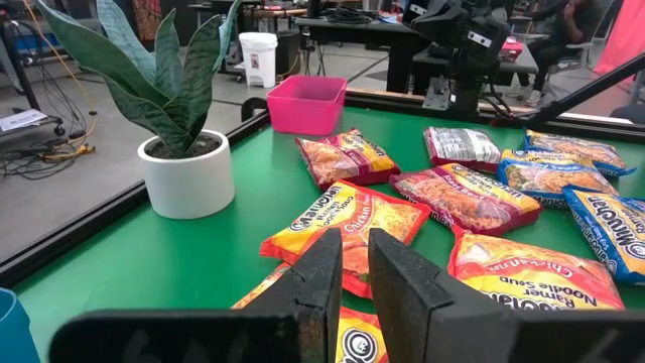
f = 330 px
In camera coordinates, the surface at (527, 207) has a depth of 36.6 cm.
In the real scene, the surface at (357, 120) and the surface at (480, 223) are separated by 38.5 cm, point to point.
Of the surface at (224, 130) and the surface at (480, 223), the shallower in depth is the surface at (480, 223).
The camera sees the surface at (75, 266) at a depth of 30.2 cm.
